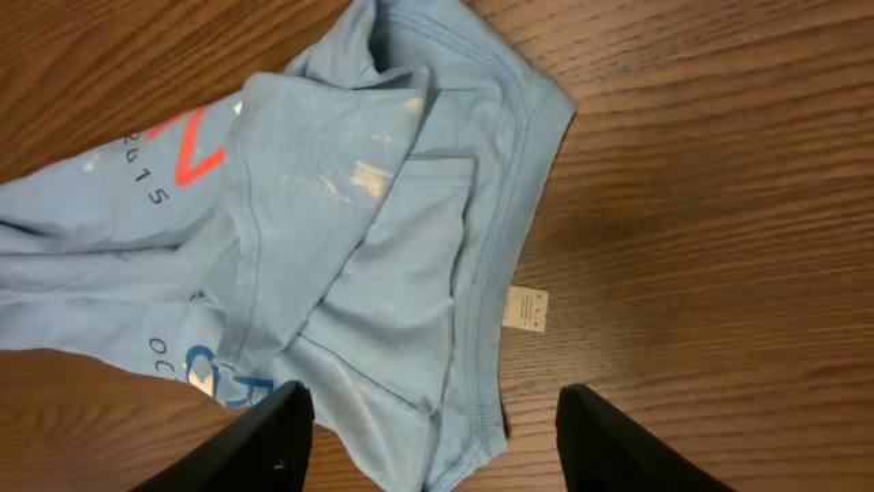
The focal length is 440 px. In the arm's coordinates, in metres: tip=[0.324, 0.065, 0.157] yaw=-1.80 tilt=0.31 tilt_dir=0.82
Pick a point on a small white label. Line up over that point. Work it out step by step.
Small white label: at (526, 302)
Where the gripper would land: (514, 228)
Offset right in the picture ≈ 0.010 m
Offset up in the picture ≈ -0.044 m
Picture right, in the arm's axes = (cos(yaw), sin(yaw)) = (cos(-1.80), sin(-1.80)) = (-0.227, -0.974)
Picture up, in the arm's axes = (-sin(yaw), cos(yaw)) = (0.974, -0.227)
Move = offset right × picture right + offset up × picture up = 0.010 × (-0.227, -0.974) + (-0.044) × (0.974, -0.227) = (-0.045, 0.000) m
Target = tip + move = (0.324, 0.065) + (-0.045, 0.000) = (0.279, 0.065) m
Distance to move = √((-0.045)² + 0.000²) = 0.045 m
Already lined up (within 0.02 m)? 0.045 ≥ 0.02, so no
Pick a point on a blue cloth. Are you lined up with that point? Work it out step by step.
Blue cloth: at (275, 243)
Where the gripper would land: (514, 228)
Offset right in the picture ≈ -0.147 m
Offset up in the picture ≈ -0.017 m
Picture right, in the arm's axes = (cos(yaw), sin(yaw)) = (cos(-1.80), sin(-1.80)) = (-0.227, -0.974)
Picture up, in the arm's axes = (-sin(yaw), cos(yaw)) = (0.974, -0.227)
Move = offset right × picture right + offset up × picture up = -0.147 × (-0.227, -0.974) + (-0.017) × (0.974, -0.227) = (0.017, 0.147) m
Target = tip + move = (0.324, 0.065) + (0.017, 0.147) = (0.341, 0.212) m
Distance to move = √(0.017² + 0.147²) = 0.148 m
Lined up (within 0.02 m)? 0.148 ≥ 0.02, so no
